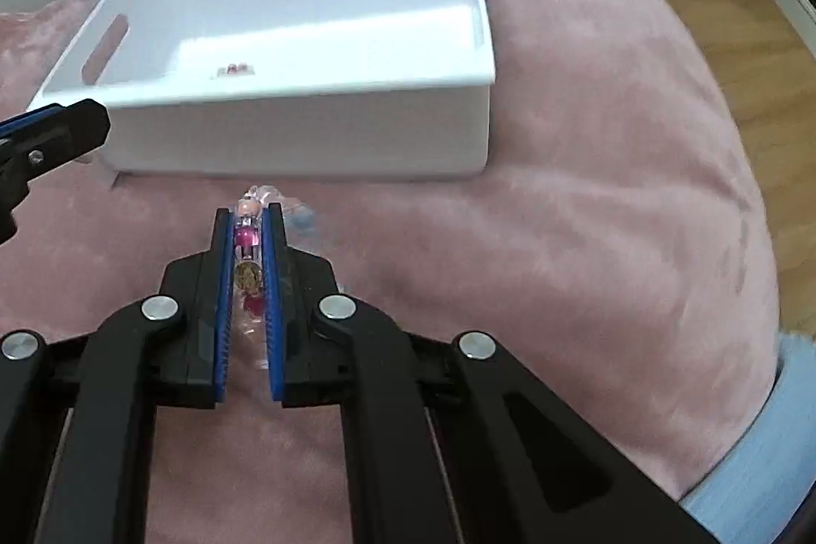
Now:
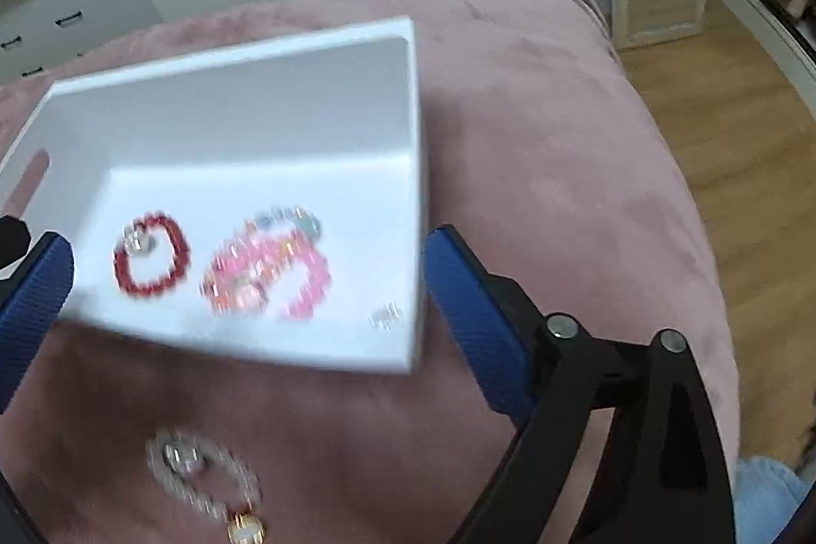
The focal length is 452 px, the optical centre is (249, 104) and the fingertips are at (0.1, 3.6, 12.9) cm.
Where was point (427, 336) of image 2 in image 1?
[489, 138]
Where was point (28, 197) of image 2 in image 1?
[103, 65]
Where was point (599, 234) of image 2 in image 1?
[622, 57]
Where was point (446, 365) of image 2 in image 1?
[510, 159]
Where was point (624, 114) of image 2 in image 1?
out of view
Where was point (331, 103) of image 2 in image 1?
out of view
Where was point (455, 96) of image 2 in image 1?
out of view
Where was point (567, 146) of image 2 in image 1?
out of view
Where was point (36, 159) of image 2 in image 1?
[114, 25]
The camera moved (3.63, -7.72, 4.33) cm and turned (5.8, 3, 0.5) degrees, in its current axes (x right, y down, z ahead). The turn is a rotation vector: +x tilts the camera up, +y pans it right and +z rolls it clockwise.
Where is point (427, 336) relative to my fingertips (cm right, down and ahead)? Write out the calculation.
In image 1: (489, 138)
Lens distortion: too large to triangulate
Depth by eye ≈ 19.6 cm
Right of the camera ≈ 9.1 cm
Down from the camera ≈ 11.8 cm
Offset = (right, down, depth) - fingertips = (9.1, 11.8, 19.6) - (0.1, 3.6, 12.9) = (9.0, 8.2, 6.7) cm
Between the fingers? no
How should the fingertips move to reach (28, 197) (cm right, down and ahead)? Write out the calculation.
In image 1: (103, 65)
Lens distortion: too large to triangulate
Depth by eye ≈ 32.0 cm
Right of the camera ≈ -17.3 cm
Down from the camera ≈ 7.3 cm
Offset = (right, down, depth) - fingertips = (-17.3, 7.3, 32.0) - (0.1, 3.6, 12.9) = (-17.4, 3.7, 19.1) cm
Between the fingers? no
